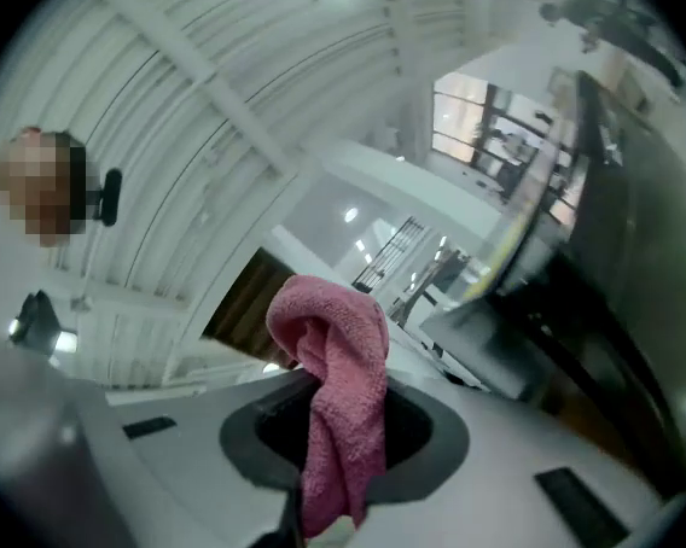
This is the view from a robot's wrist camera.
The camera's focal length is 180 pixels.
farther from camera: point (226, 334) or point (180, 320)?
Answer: point (226, 334)
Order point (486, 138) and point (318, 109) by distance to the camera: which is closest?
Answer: point (318, 109)
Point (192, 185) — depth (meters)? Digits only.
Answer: 1.12
